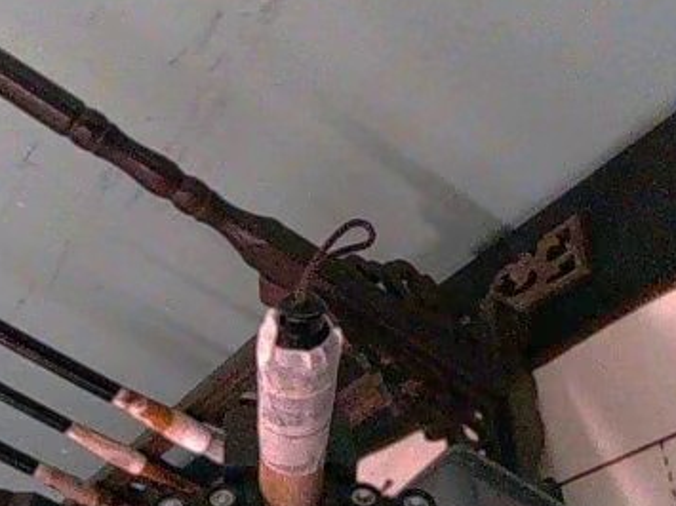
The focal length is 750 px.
- Give the 3D distance separating the brush at column 296, row 402 and pixel column 166, row 75.
- 249 mm.
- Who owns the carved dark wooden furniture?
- The photo doesn't show who owns it, so I can't tell.
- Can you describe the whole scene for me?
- The view is tilted, showing dark carved woodwork with a long turned post against a pale grey-green wall. In front, a pale-wrapped stick with a cord loop stands upright, and several dark rods with pale and brown ends come in from the left. The picture is somewhat grainy.
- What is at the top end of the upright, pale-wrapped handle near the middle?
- A thin dark cord loop sticks up from the black cap on top of it.
- Measure pixel column 604, row 196 to pixel column 155, row 330, straight line.
- 286 mm.
- What's the depth of the brush at column 296, row 402 in this frame?
- 140 mm.
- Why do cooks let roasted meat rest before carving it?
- Resting helps the meat hold on to more of its juices when it is cut.
